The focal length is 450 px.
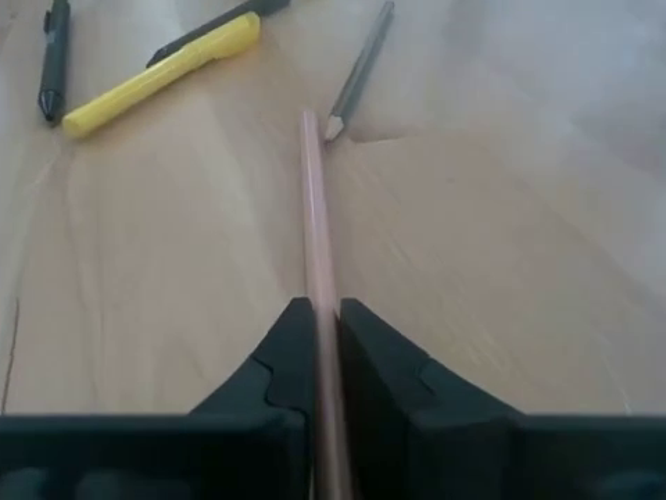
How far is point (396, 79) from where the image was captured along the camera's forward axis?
207 millimetres

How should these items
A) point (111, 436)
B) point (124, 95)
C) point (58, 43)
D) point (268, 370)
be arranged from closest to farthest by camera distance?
point (111, 436) → point (268, 370) → point (124, 95) → point (58, 43)

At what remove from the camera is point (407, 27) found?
0.818ft

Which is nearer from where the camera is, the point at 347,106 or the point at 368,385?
the point at 368,385

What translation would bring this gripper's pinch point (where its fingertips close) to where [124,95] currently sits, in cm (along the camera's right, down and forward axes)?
(-8.4, -8.1, 6.3)

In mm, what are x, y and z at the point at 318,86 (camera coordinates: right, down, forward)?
(-7, -72, 198)

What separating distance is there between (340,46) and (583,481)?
9.00 inches

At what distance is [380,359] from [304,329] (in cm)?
1.6

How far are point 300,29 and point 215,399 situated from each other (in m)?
0.230

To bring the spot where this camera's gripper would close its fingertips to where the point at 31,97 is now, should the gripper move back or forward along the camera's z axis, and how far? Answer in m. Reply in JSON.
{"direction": "forward", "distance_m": 0.073}

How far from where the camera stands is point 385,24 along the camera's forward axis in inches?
9.72

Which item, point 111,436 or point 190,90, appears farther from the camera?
point 190,90

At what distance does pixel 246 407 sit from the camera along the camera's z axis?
0.187 feet

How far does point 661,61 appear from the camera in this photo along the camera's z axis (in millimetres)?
232

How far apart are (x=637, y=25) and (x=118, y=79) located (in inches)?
10.96

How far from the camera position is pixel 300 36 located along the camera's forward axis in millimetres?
235

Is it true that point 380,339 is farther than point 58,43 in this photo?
No

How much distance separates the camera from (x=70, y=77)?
19.3cm

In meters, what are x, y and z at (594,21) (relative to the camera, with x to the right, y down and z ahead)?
(0.147, -0.129, 0.265)

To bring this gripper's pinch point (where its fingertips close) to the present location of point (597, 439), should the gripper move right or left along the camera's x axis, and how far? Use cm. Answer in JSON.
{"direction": "right", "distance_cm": 2.0}

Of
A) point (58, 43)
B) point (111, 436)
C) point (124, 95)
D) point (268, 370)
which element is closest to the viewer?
point (111, 436)

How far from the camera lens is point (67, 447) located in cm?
3.1

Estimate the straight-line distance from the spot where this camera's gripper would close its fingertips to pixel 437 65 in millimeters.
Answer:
160

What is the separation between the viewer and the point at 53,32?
8.36 inches

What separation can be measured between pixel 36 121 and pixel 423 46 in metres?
0.186

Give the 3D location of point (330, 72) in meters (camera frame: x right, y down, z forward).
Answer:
(-0.001, -0.082, 0.208)
